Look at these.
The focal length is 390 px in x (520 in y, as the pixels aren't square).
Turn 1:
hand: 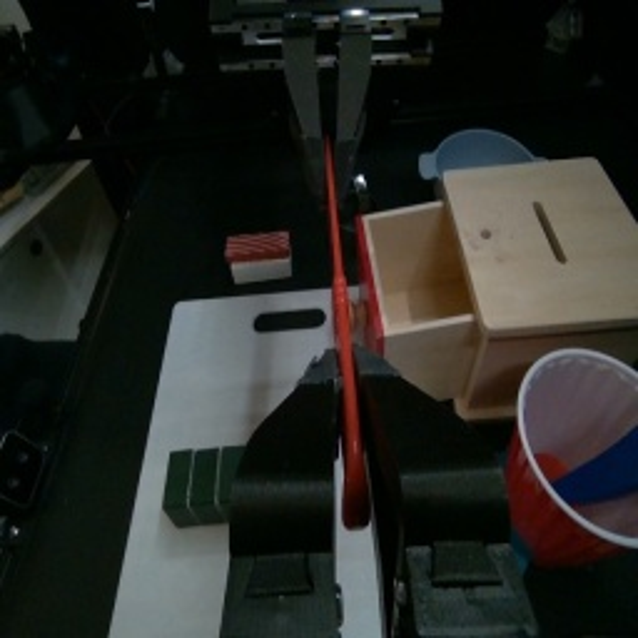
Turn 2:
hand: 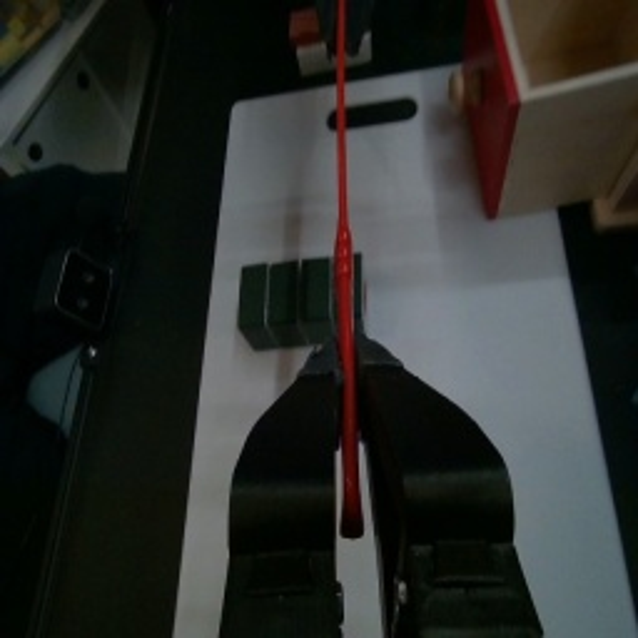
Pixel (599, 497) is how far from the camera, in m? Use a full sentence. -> In this image, the depth of pixel (599, 497) is roughly 0.220 m.
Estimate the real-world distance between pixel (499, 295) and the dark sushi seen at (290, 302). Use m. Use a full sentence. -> Pixel (499, 295) and the dark sushi seen at (290, 302) sit about 0.139 m from each other.
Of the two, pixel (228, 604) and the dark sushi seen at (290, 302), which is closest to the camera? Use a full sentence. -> Of the dark sushi seen at (290, 302) and pixel (228, 604), the one nearer the lens is pixel (228, 604).
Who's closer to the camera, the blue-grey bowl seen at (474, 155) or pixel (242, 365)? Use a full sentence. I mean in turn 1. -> When the blue-grey bowl seen at (474, 155) and pixel (242, 365) are compared by distance to the camera, the closer is pixel (242, 365).
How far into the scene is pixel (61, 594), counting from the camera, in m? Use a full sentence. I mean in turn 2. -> Pixel (61, 594) lies at roughly 0.263 m from the camera.
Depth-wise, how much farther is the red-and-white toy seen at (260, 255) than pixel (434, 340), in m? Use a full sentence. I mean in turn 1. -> Relative to pixel (434, 340), the red-and-white toy seen at (260, 255) is further back by 0.126 m.
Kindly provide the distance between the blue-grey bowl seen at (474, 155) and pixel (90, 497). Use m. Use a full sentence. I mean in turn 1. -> A string stretched from the blue-grey bowl seen at (474, 155) to pixel (90, 497) would measure 0.527 m.
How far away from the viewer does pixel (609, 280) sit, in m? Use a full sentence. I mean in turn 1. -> The camera's distance to pixel (609, 280) comes out to 0.302 m.
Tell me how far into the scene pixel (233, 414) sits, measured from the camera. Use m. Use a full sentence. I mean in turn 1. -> Looking through the camera, pixel (233, 414) is about 0.370 m away.
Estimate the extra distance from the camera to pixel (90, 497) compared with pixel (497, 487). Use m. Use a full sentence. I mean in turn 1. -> With pixel (497, 487) set to zero depth, pixel (90, 497) sits at 0.266 m.
